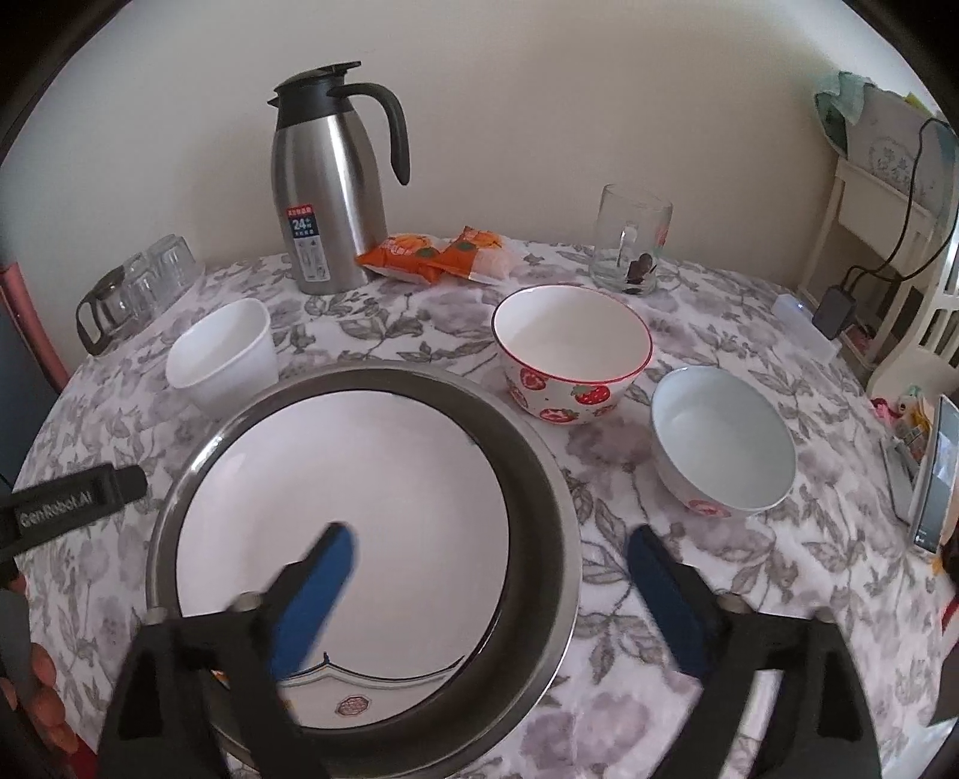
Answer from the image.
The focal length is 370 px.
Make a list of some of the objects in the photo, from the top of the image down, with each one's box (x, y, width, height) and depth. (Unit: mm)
- clear drinking glass: [590, 184, 83, 110]; 313 mm
- orange snack packet: [429, 227, 92, 57]; 361 mm
- orange snack packet: [356, 234, 89, 50]; 370 mm
- strawberry print bowl: [492, 284, 161, 141]; 307 mm
- white plastic cup: [165, 298, 114, 121]; 309 mm
- stainless steel basin: [147, 363, 434, 415]; 120 mm
- strawberry print bowl: [651, 367, 146, 151]; 228 mm
- white plate: [177, 391, 332, 338]; 185 mm

